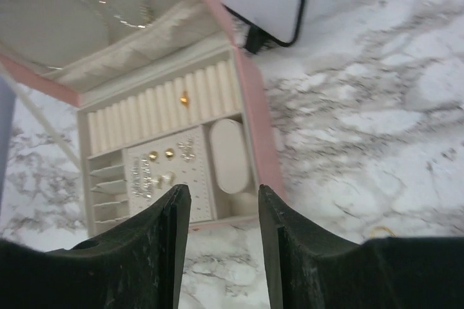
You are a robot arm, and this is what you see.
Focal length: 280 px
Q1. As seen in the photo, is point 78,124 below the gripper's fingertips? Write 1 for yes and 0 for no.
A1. 0

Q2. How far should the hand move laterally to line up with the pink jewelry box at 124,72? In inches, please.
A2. 5 to the left

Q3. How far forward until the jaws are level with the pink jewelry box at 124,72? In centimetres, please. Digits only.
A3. 19

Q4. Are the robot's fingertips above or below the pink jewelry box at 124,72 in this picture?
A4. below

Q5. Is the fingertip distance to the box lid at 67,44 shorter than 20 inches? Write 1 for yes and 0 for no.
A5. 1

